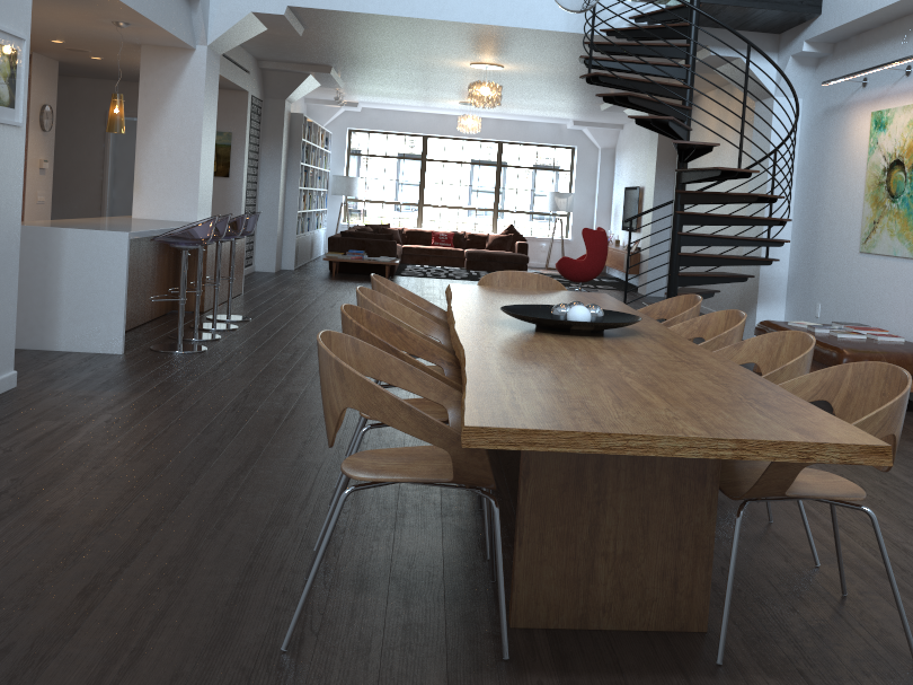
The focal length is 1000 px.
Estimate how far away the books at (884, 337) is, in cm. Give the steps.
Opposite edges: (867, 336), (904, 339)
True size ≈ 28.0 cm
Size in the image = sqrt((904 - 867)^2 + (339 - 336)^2) = 37 px
Distance from the camera = focal length * true size / size in the image = 1000 * 28.0 / 37 = 756.8 cm
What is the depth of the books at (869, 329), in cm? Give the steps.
Opposite edges: (844, 326), (888, 332)
True size ≈ 35.0 cm
Size in the image = sqrt((888 - 844)^2 + (332 - 326)^2) = 44 px
Distance from the camera = focal length * true size / size in the image = 1000 * 35.0 / 44 = 795.5 cm
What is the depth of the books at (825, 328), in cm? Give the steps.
Opposite edges: (809, 329), (844, 329)
True size ≈ 26.2 cm
Size in the image = 844 - 809 = 35 px
Distance from the camera = focal length * true size / size in the image = 1000 * 26.2 / 35 = 748.6 cm
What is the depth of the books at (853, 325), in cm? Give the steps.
Opposite edges: (831, 324), (869, 326)
True size ≈ 30.8 cm
Size in the image = sqrt((869 - 831)^2 + (326 - 324)^2) = 38 px
Distance from the camera = focal length * true size / size in the image = 1000 * 30.8 / 38 = 810.5 cm
